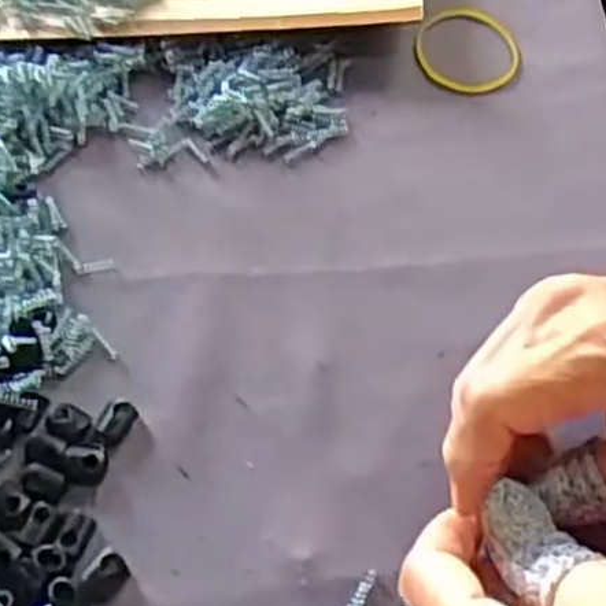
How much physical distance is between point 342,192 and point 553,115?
9.9 cm

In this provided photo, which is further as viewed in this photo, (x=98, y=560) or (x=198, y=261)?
(x=198, y=261)

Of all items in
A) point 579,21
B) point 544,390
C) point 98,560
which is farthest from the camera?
point 579,21

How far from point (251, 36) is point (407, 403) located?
185 millimetres

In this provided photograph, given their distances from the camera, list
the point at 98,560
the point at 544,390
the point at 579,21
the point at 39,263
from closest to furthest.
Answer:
the point at 544,390
the point at 98,560
the point at 39,263
the point at 579,21

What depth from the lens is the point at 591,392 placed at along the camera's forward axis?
27.1cm

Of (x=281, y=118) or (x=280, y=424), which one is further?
(x=281, y=118)

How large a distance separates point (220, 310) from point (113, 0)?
0.166m

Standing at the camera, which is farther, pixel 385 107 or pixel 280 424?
pixel 385 107

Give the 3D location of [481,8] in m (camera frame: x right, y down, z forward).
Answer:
(0.084, -0.138, 0.437)

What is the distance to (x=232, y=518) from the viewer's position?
338 millimetres

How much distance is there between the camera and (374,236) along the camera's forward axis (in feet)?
1.261

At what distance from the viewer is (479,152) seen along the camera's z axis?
15.90 inches

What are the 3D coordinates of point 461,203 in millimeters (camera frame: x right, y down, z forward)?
(65, -41, 389)

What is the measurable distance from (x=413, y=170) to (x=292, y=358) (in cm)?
9.8

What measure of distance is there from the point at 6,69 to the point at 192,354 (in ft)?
0.543

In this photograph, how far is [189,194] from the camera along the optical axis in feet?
1.322

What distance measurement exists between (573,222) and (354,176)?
0.300 ft

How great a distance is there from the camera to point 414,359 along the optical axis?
36.5 cm

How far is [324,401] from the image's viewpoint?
0.357 meters

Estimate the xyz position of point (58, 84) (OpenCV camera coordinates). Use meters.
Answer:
(-0.110, -0.098, 0.423)

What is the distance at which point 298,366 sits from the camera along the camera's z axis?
1.190 ft

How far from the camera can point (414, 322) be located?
1.216 feet
